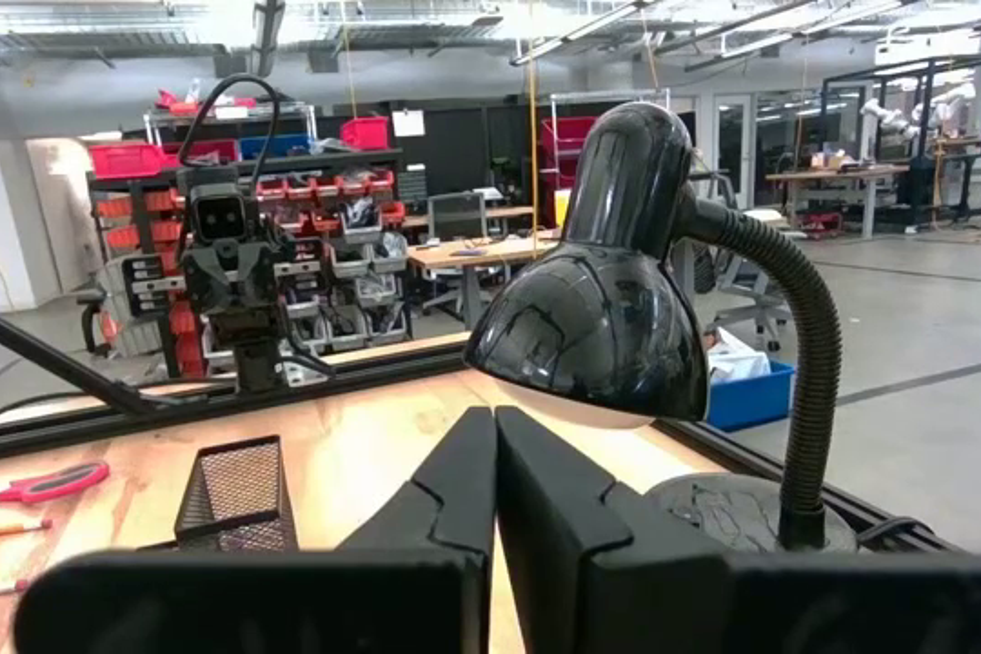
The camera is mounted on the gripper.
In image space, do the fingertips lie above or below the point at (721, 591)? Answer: Above.
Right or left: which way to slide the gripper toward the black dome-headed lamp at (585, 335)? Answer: right
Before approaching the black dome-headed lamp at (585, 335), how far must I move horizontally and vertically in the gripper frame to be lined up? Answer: Right 2.2 in, then down 1.4 in.
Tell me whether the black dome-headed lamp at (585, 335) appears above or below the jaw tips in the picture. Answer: Above.
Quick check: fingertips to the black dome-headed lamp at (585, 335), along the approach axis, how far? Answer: Approximately 5.7 in.
